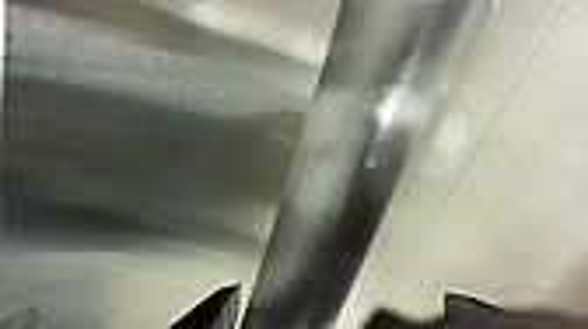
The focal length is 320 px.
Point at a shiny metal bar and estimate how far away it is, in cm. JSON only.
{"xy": [390, 61], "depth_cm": 9.7}
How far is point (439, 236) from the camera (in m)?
0.796
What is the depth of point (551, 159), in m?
0.681
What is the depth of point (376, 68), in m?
0.098
